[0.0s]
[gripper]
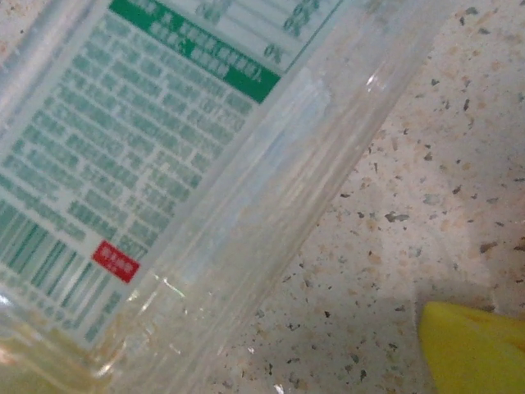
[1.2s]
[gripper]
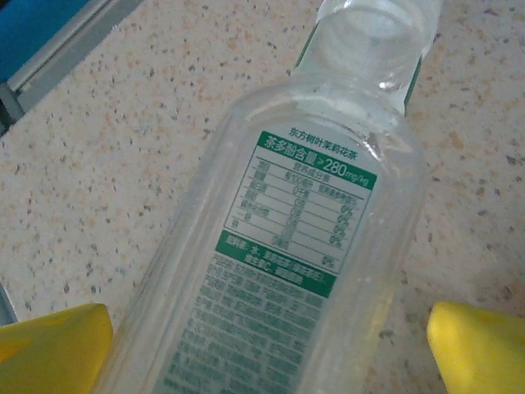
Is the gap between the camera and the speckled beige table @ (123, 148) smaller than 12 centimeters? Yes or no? no
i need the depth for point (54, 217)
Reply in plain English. 16.5 centimeters, roughly.
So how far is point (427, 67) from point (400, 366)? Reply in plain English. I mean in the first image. Best guess: 9.0 centimeters.
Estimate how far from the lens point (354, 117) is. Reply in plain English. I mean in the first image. Maybe 10.0 centimeters.
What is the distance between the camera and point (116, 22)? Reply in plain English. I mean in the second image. 20.0 centimeters.
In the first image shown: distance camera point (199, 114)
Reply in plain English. Roughly 11.0 centimeters.
